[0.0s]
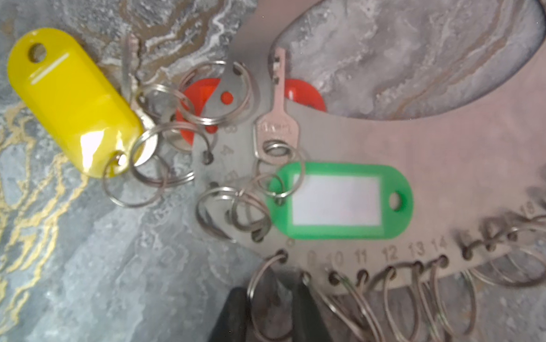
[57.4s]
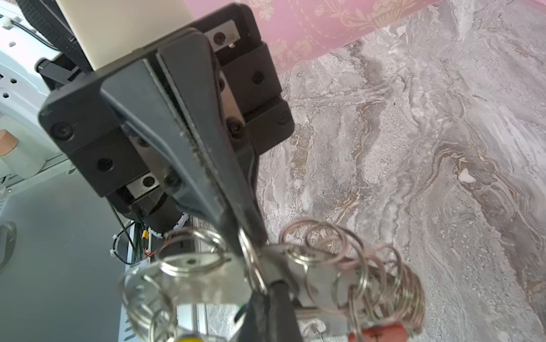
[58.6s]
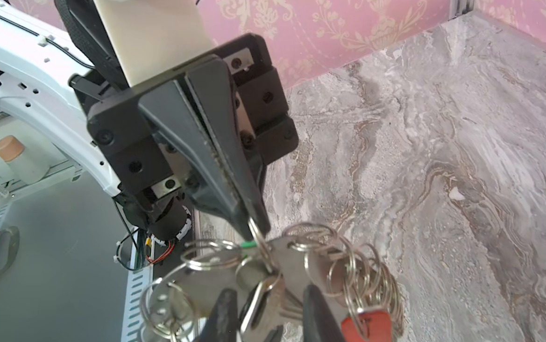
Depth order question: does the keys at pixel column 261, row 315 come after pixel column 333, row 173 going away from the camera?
no

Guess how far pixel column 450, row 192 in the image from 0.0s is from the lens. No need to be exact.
5 in

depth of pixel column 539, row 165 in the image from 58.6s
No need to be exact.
18 in

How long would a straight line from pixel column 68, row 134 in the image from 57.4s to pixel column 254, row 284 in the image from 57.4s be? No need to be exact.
4 in

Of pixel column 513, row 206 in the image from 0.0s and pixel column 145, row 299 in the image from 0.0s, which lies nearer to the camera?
pixel column 145, row 299 in the image from 0.0s

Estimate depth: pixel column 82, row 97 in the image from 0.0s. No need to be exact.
4 in

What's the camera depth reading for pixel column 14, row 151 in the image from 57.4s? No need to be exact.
29 in

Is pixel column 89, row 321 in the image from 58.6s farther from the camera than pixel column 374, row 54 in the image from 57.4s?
no

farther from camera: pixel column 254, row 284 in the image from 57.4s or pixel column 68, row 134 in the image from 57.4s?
pixel column 68, row 134 in the image from 57.4s

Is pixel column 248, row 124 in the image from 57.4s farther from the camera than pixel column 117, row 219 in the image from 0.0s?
yes

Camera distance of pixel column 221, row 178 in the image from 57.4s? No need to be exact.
4 in

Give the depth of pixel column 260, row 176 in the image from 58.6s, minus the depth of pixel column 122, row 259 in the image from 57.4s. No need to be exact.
-15 in

